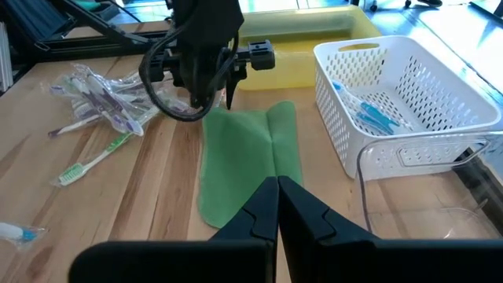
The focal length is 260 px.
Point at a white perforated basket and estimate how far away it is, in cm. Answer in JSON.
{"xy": [394, 75], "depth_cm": 37.7}
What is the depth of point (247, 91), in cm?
43.8
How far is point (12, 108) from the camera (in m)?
0.449
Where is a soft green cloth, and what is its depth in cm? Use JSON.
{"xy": [250, 137], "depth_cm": 34.6}
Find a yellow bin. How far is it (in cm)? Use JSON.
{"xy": [295, 28], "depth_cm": 52.8}
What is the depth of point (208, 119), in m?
0.385
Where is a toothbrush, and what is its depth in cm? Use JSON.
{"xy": [74, 173], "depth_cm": 32.9}
